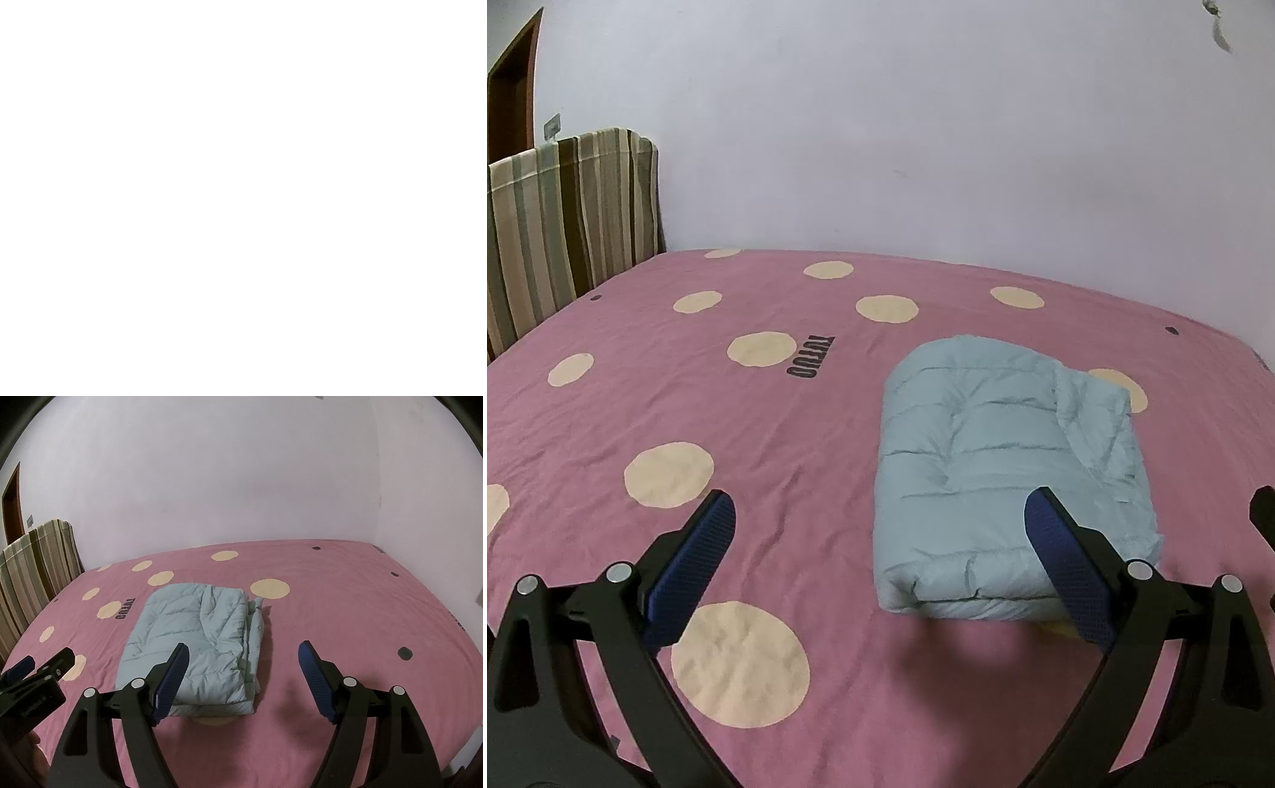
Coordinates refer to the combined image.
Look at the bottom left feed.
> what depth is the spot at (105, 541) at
87.0 centimeters
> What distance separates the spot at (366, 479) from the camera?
61.8 centimeters
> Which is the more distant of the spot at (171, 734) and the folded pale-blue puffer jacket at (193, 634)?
The folded pale-blue puffer jacket at (193, 634)
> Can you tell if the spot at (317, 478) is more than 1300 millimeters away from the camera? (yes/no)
No
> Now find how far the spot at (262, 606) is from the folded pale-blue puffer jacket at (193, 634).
20.6 centimeters
